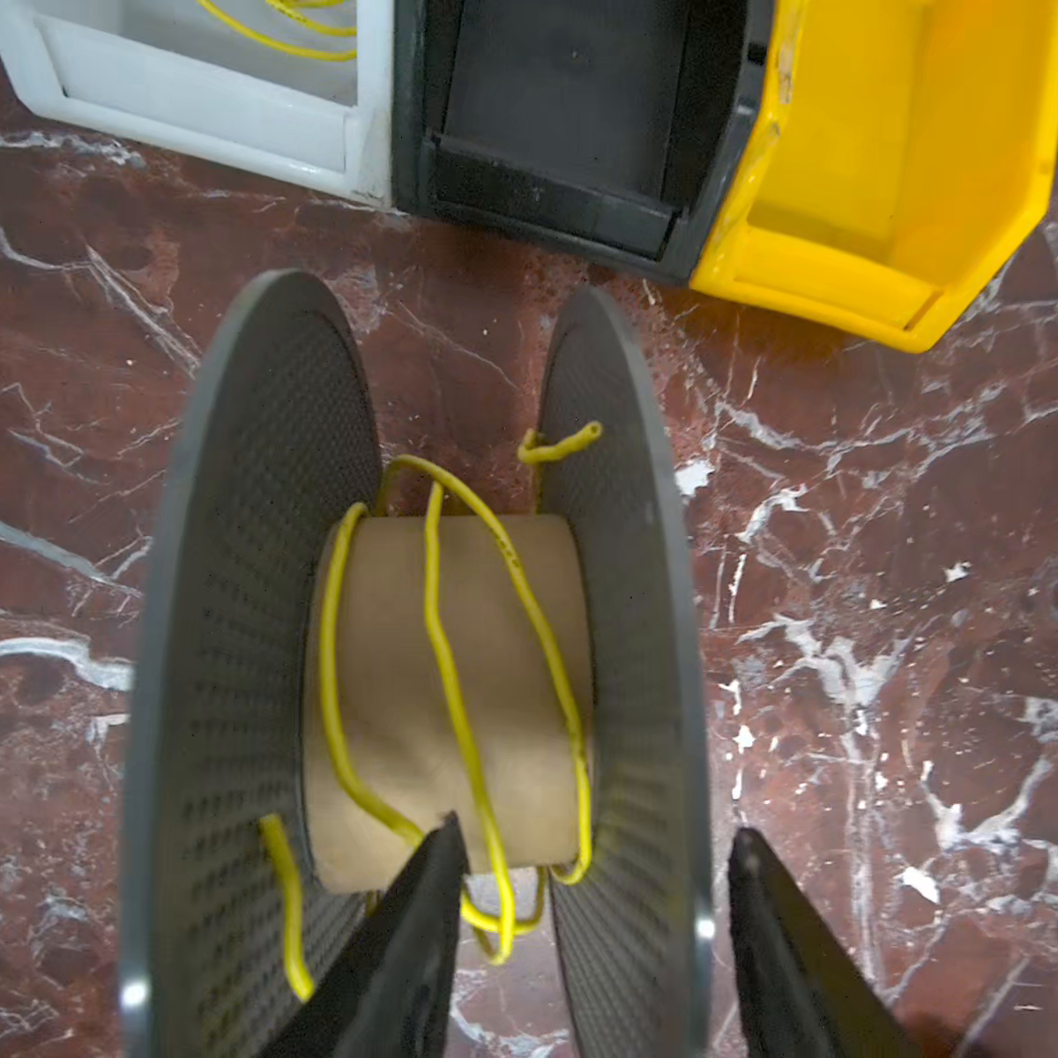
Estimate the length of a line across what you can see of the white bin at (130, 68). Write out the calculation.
Actual span ≈ 12.4 cm
Edge pixels: (23, 103), (390, 103)
Span in the image = 390 − 23 = 367 px
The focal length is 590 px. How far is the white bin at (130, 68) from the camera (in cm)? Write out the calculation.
Distance = focal length × actual span ÷ span in the image = 590 × 12.4 ÷ 367 = 19.9 cm
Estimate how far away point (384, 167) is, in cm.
21.6
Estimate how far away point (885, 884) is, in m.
0.316
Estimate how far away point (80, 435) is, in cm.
23.3
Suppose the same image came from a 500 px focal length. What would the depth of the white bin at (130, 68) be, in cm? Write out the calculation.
Distance = focal length × actual span ÷ span in the image = 500 × 12.4 ÷ 367 = 16.9 cm
